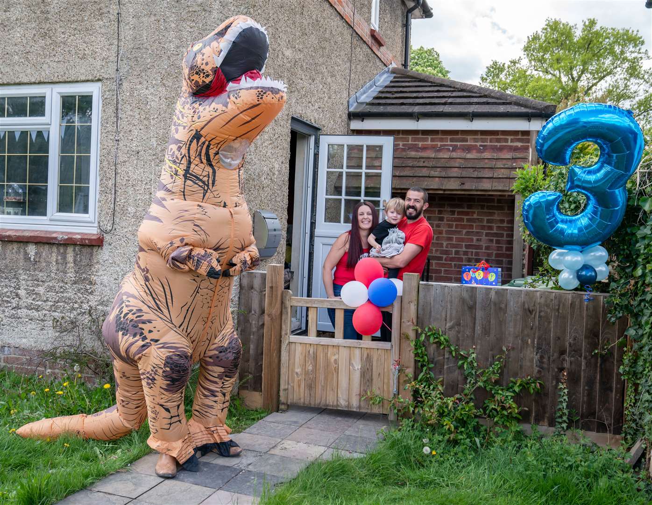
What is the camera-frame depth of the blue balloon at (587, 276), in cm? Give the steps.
Opposite edges: (584, 264), (584, 286)
Actual size across the line of sight ≈ 15.0 cm
Size in pixels = 286 - 264 = 22 px
Focal length ≈ 590 px
Depth = focal length × actual size / size in pixels = 590 × 15.0 / 22 = 402.3 cm
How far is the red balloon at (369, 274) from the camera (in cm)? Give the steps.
Opposite edges: (354, 272), (384, 272)
Actual size across the line of sight ≈ 24.2 cm
Size in pixels = 384 - 354 = 30 px
Depth = focal length × actual size / size in pixels = 590 × 24.2 / 30 = 475.9 cm
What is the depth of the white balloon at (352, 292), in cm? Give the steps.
Opposite edges: (340, 294), (368, 294)
Actual size across the line of sight ≈ 22.0 cm
Size in pixels = 368 - 340 = 28 px
Depth = focal length × actual size / size in pixels = 590 × 22.0 / 28 = 463.6 cm
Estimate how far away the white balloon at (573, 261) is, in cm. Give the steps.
Opposite edges: (562, 260), (584, 260)
Actual size across the line of sight ≈ 14.5 cm
Size in pixels = 584 - 562 = 22 px
Depth = focal length × actual size / size in pixels = 590 × 14.5 / 22 = 388.9 cm
